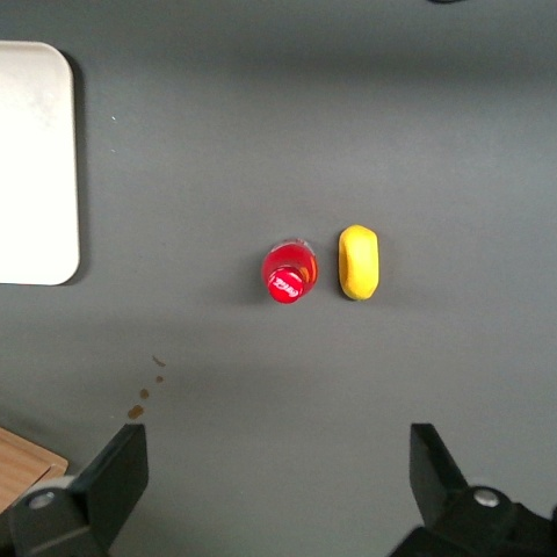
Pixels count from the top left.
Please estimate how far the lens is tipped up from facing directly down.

9 degrees.

